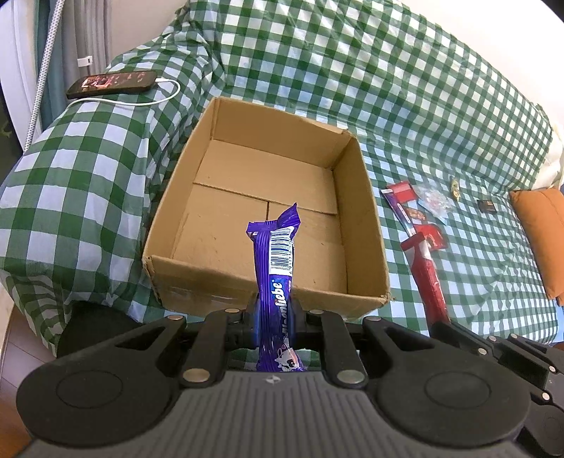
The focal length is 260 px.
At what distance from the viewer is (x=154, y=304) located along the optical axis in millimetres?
333

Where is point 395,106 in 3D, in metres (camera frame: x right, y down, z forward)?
(0.360, -0.382, 0.653)

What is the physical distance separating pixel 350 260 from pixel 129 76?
493mm

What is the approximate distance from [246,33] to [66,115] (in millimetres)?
494

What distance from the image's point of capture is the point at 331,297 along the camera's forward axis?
10.73 inches

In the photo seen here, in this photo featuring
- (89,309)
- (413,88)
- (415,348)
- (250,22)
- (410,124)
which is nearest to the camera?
(415,348)

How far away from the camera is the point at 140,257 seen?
32.4cm

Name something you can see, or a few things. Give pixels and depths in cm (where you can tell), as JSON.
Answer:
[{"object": "phone", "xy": [113, 83], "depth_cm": 32.2}, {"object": "open cardboard box", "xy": [360, 211], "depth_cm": 40.3}, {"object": "red packet", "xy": [428, 271], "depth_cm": 17.8}, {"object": "purple snack bar", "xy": [277, 261], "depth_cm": 15.2}, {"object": "orange cushion", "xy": [543, 233]}]

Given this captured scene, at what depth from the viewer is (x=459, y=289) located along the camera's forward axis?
0.484 m

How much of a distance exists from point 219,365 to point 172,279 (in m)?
0.220

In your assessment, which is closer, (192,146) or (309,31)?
(192,146)

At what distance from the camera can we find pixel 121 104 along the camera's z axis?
12.05 inches

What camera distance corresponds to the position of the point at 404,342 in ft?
0.256

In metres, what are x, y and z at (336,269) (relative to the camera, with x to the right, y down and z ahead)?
(0.098, 0.055, 0.408)

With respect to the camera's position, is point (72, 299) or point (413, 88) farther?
point (413, 88)

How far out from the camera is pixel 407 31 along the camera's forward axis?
1.613ft

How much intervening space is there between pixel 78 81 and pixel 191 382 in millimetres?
530

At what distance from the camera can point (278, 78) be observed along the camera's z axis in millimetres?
621
